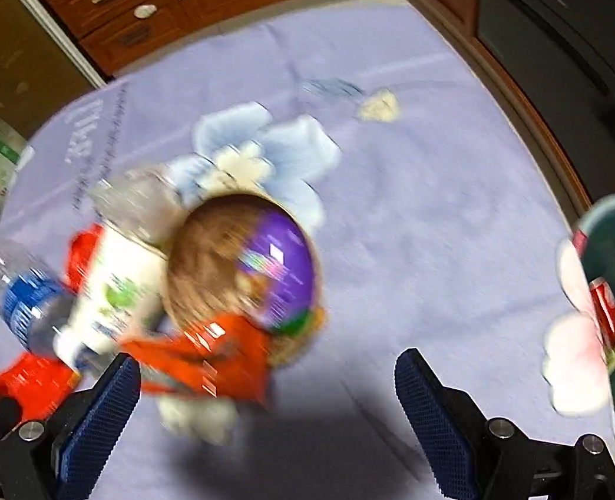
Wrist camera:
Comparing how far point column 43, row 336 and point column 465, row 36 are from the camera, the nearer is point column 43, row 336.
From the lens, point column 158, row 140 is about 33 cm away.
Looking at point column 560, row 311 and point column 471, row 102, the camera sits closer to point column 560, row 311.
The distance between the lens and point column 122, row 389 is 9 cm.
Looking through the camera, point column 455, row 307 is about 22 cm away.
